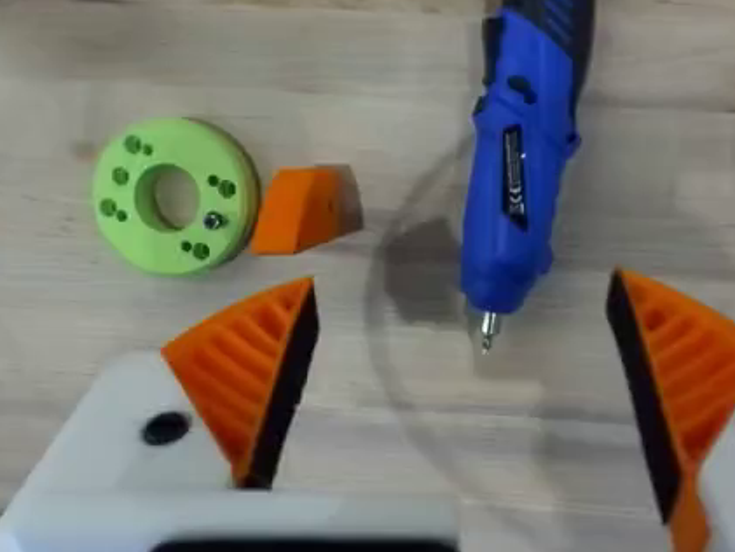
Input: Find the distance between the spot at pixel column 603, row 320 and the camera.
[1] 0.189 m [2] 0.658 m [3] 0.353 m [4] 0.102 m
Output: 3
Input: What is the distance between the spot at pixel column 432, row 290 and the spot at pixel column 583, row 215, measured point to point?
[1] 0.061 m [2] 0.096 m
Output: 2
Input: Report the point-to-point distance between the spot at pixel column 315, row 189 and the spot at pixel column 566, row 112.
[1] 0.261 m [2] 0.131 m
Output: 2
